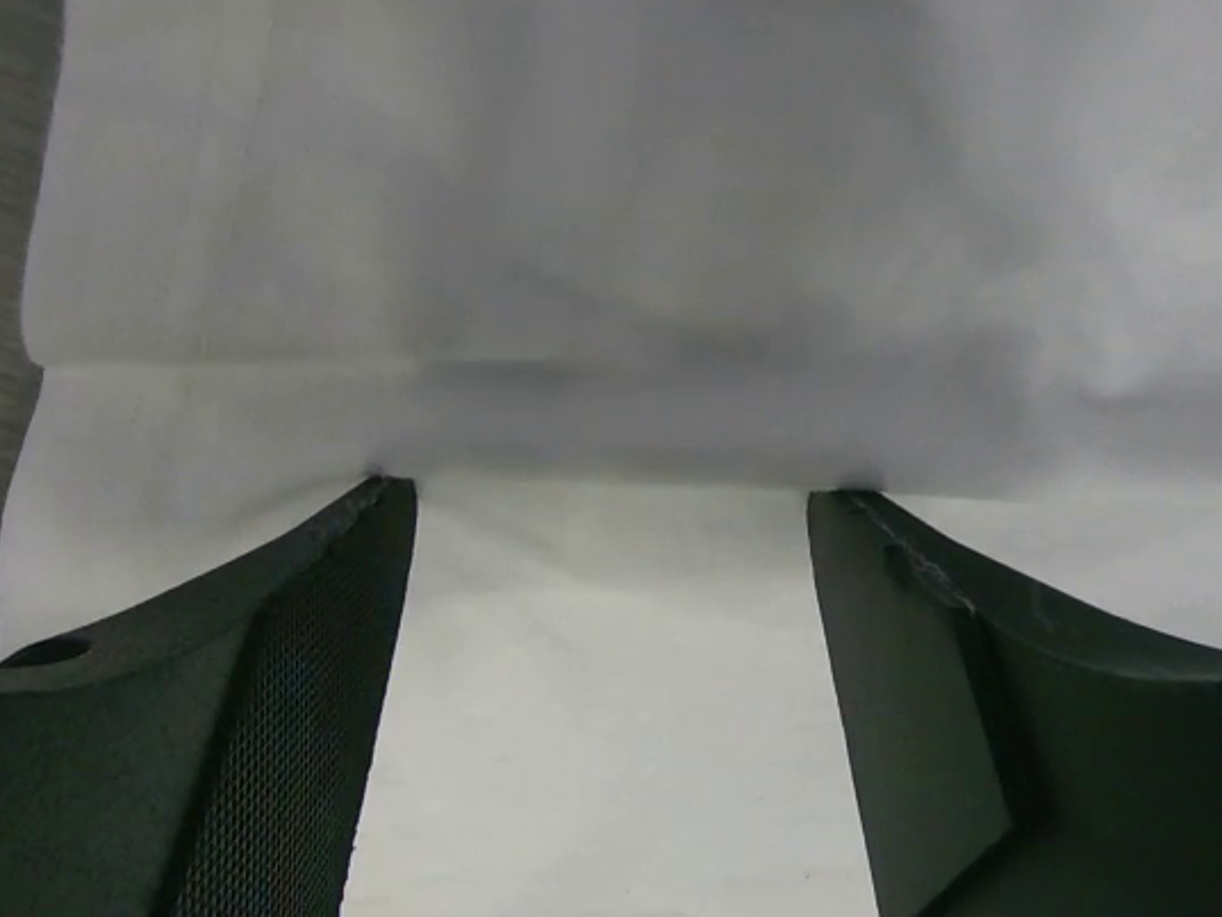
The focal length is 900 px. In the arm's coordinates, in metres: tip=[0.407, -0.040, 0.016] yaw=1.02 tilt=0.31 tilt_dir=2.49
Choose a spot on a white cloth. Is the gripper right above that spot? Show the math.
White cloth: at (918, 160)
Spot straight below the gripper: (618, 480)
Offset right in the picture ≈ 0.041 m
Offset up in the picture ≈ 0.056 m
Picture right, in the arm's axes = (cos(yaw), sin(yaw)) = (cos(1.02), sin(1.02)) = (0.523, 0.852)
Picture up, in the arm's axes = (-sin(yaw), cos(yaw)) = (-0.852, 0.523)
Move = offset right × picture right + offset up × picture up = 0.041 × (0.523, 0.852) + 0.056 × (-0.852, 0.523) = (-0.026, 0.064) m
Goal = tip + move = (0.407, -0.040) + (-0.026, 0.064) = (0.381, 0.024) m
Length of the move = √((-0.026)² + 0.064²) = 0.069 m
Lined up (within 0.02 m)? 0.069 ≥ 0.02, so no
